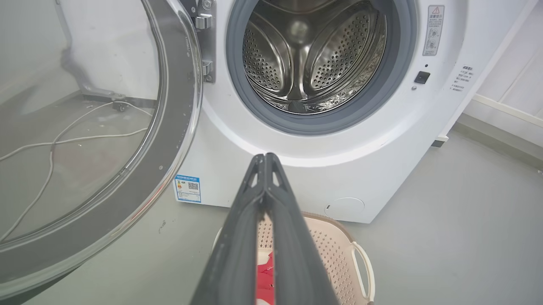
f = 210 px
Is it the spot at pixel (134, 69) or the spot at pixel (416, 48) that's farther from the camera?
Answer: the spot at pixel (416, 48)
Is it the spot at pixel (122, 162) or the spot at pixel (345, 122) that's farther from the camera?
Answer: the spot at pixel (345, 122)
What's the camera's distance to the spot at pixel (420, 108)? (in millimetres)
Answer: about 425 millimeters
